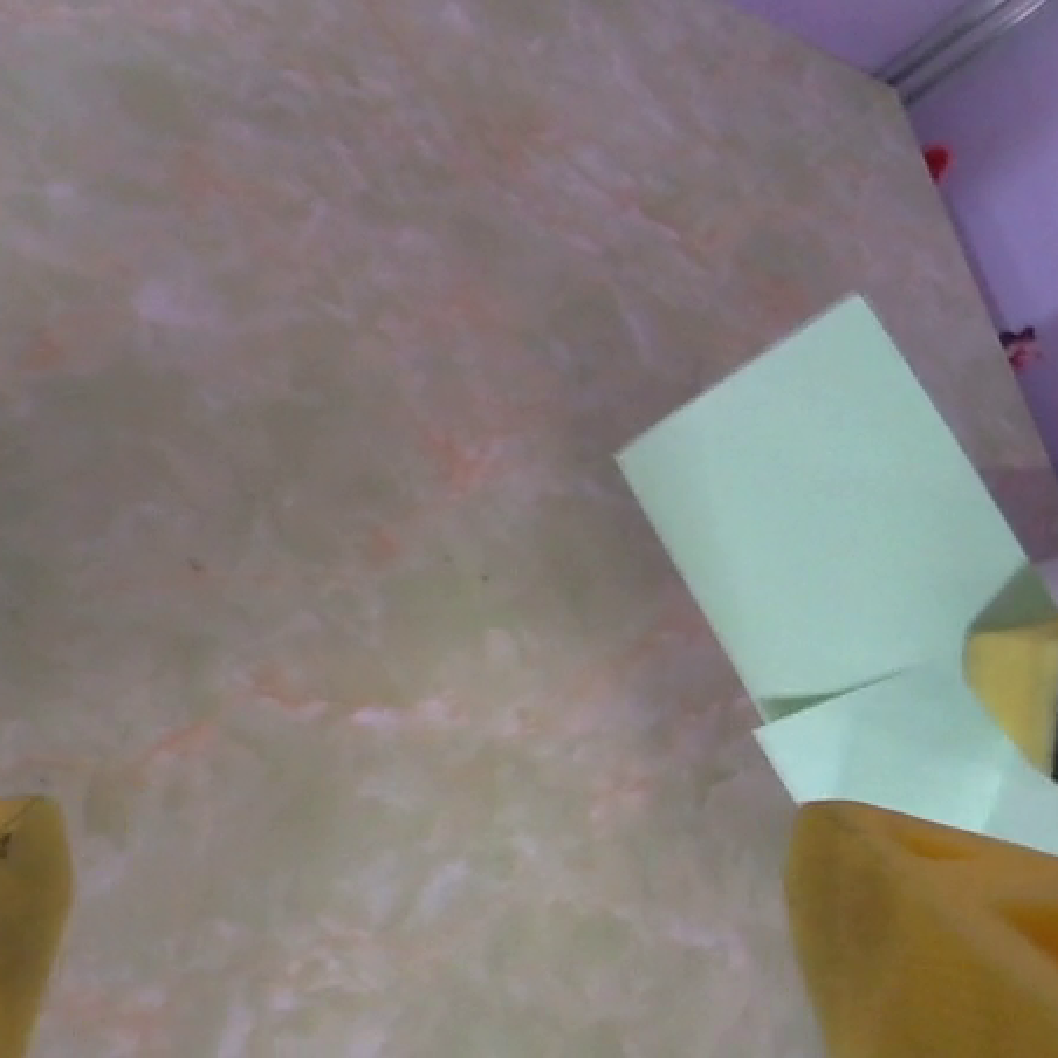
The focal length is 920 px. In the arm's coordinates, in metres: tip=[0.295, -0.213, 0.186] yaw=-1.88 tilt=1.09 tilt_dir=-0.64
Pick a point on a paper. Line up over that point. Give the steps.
Paper: pixel (827, 523)
Where the gripper would land: (54, 892)
Error right in the image ≈ 0.176 m
Error up in the image ≈ 0.104 m
Image right, in the arm's axes = (cos(yaw), sin(yaw)) = (cos(-1.88), sin(-1.88)) = (-0.304, -0.953)
Image up, in the arm's axes = (-sin(yaw), cos(yaw)) = (0.953, -0.304)
Move = error right × image right + error up × image up = 0.176 × (-0.304, -0.953) + 0.104 × (0.953, -0.304) = (0.046, -0.199) m
New position = tip + move = (0.295, -0.213) + (0.046, -0.199) = (0.341, -0.412) m
Distance to move = √(0.046² + (-0.199)²) = 0.204 m
Lined up to begin with (within 0.02 m)? 0.204 ≥ 0.02, so no
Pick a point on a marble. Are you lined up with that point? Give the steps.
Marble: pixel (176, 324)
Where the gripper would land: (54, 892)
Error right in the image ≈ 0.004 m
Error up in the image ≈ 0.172 m
Image right, in the arm's axes = (cos(yaw), sin(yaw)) = (cos(-1.88), sin(-1.88)) = (-0.304, -0.953)
Image up, in the arm's axes = (-sin(yaw), cos(yaw)) = (0.953, -0.304)
Move = error right × image right + error up × image up = 0.004 × (-0.304, -0.953) + 0.172 × (0.953, -0.304) = (0.163, -0.056) m
New position = tip + move = (0.295, -0.213) + (0.163, -0.056) = (0.458, -0.269) m
Distance to move = √(0.163² + (-0.056)²) = 0.172 m
Lined up (within 0.02 m)? 0.172 ≥ 0.02, so no
